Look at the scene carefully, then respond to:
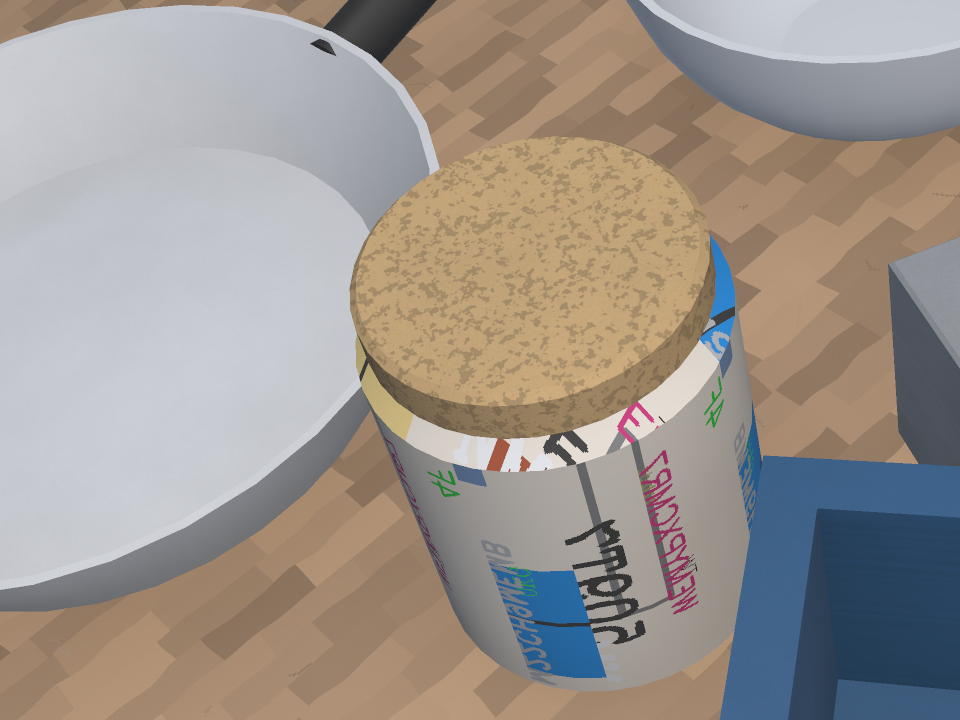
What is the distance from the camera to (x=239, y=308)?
1.854 ft

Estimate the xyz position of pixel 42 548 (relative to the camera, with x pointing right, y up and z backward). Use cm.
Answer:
(-12.7, -5.5, -51.7)

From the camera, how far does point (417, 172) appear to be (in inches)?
21.16

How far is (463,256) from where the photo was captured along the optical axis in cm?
39.5

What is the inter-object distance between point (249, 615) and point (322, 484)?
46mm

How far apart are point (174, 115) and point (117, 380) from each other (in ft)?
0.369

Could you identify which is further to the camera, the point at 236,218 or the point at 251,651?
the point at 236,218

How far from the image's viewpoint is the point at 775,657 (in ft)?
1.188

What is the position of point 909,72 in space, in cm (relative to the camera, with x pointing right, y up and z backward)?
(11.8, 7.9, -48.7)

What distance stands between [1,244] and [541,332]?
0.975ft

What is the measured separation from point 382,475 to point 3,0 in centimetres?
31.6

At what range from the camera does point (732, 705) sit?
35.7 centimetres

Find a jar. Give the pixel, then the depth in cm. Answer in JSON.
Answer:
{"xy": [565, 406], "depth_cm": 36.7}

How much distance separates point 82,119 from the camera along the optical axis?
625 millimetres

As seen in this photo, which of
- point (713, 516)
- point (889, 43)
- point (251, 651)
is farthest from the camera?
point (889, 43)

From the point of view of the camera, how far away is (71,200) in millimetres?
618

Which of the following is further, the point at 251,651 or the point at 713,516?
the point at 251,651

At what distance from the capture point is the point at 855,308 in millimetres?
516
